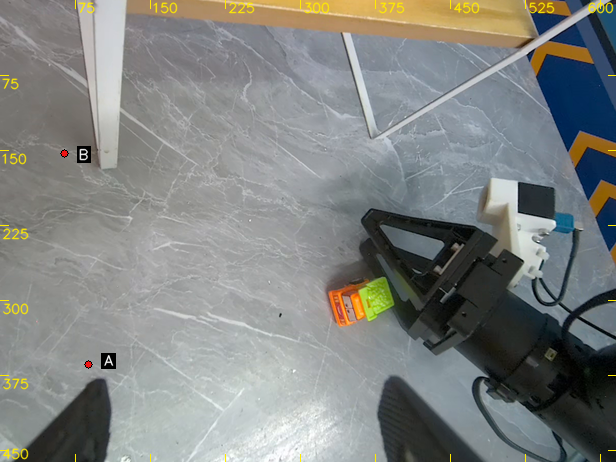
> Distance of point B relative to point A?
About 142mm, straight-line.
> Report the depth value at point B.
226mm or so.
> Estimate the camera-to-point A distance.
Point A sits about 217mm away.
